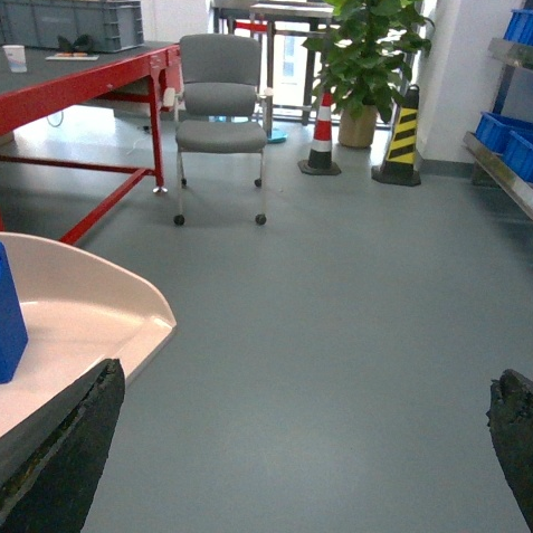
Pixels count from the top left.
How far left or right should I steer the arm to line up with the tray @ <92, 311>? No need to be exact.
left by 14cm
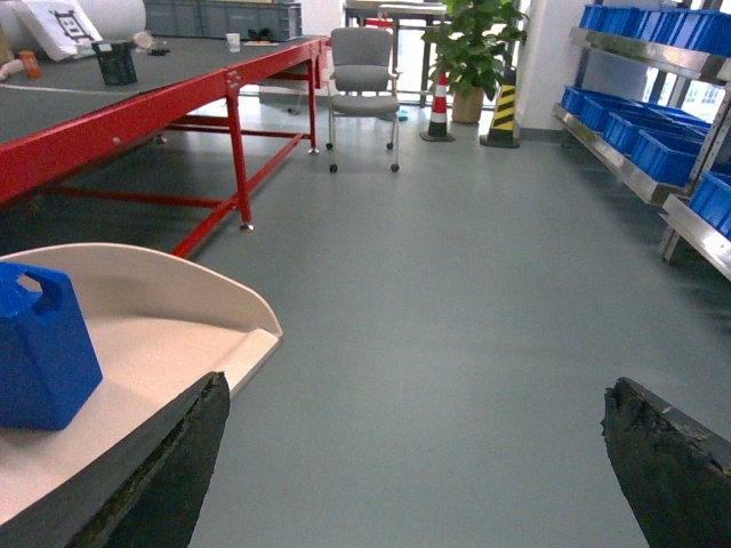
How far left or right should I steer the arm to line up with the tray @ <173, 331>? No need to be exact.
left by 15cm
